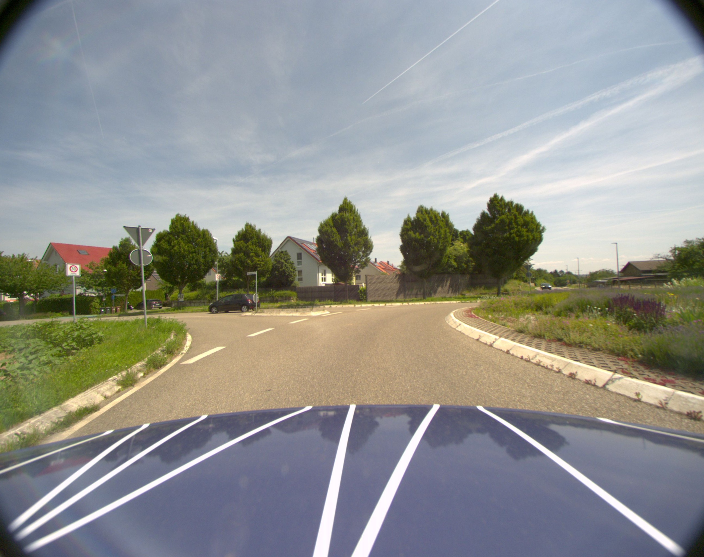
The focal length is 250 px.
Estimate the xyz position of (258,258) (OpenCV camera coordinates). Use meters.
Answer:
(-9.34, -2.27, 24.39)

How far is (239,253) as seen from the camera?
77.2 feet

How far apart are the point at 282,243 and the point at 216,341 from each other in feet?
111

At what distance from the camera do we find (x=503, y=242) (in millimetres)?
24422

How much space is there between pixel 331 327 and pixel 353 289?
67.0ft

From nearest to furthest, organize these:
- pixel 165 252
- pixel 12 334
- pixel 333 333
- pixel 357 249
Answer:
pixel 333 333, pixel 12 334, pixel 357 249, pixel 165 252

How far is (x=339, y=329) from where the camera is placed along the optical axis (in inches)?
358

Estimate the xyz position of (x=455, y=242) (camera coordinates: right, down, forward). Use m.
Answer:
(14.36, -5.46, 34.67)

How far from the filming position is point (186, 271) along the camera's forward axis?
24149 mm

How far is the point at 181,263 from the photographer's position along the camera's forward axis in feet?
77.8

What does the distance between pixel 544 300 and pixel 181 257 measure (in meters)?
27.9

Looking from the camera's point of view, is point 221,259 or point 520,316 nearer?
point 520,316

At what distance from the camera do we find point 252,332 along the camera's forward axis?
380 inches

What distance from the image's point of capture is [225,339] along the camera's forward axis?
8359mm

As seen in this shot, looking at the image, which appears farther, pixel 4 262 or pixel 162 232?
pixel 4 262

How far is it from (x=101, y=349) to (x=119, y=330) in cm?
505

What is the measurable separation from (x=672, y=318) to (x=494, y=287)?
3274cm

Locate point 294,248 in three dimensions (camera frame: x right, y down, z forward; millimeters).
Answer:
(-9521, -5262, 39956)

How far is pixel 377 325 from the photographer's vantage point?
9611 mm

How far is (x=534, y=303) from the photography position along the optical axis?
9.75m

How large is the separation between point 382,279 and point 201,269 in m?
18.7

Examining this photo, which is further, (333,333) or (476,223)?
(476,223)

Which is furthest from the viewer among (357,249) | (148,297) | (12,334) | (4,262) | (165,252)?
(148,297)
